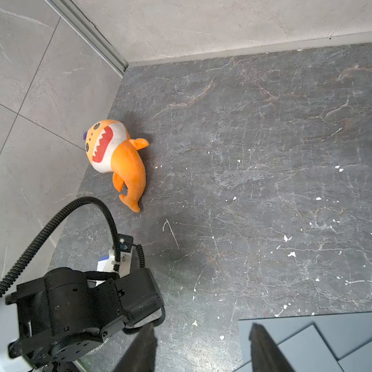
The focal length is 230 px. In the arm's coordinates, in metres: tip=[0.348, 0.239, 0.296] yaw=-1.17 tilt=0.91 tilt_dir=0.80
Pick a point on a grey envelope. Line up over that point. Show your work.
Grey envelope: at (350, 360)
Going straight down, the gripper lands at: (294, 305)
Error right in the picture ≈ 0.061 m
Error up in the picture ≈ -0.057 m
Picture right, in the arm's axes = (cos(yaw), sin(yaw)) = (cos(-1.17), sin(-1.17)) = (0.390, -0.921)
Picture up, in the arm's axes = (-sin(yaw), cos(yaw)) = (0.921, 0.390)
Move = error right · picture right + error up · picture up = 0.061 · (0.390, -0.921) + (-0.057) · (0.921, 0.390) = (-0.029, -0.078) m
New position = tip + move = (0.348, 0.239) + (-0.029, -0.078) = (0.319, 0.161) m
Length of the move = √((-0.029)² + (-0.078)²) = 0.083 m
Lined up to begin with (within 0.02 m)? 0.083 ≥ 0.02, so no
